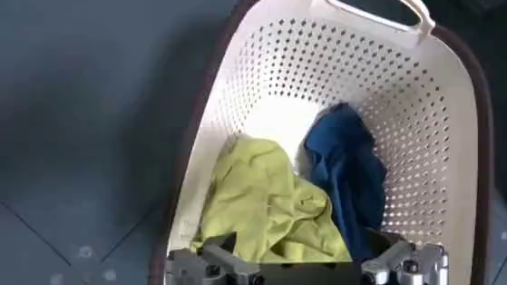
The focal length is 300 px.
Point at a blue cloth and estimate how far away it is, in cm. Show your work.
Pixel: (347, 172)
Edges: (328, 195), (383, 165)
Span in pixels = √((383 - 328)² + (195 - 165)²) = 63 px
True span ≈ 10.2 cm
Depth = focal length · true span / span in pixels = 300 · 10.2 / 63 = 48.6 cm
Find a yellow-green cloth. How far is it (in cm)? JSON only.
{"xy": [265, 204], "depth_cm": 38.8}
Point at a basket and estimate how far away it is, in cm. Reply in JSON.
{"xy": [311, 54], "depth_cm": 42.9}
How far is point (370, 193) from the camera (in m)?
0.466
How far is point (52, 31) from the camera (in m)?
0.460
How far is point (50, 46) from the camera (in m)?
0.454
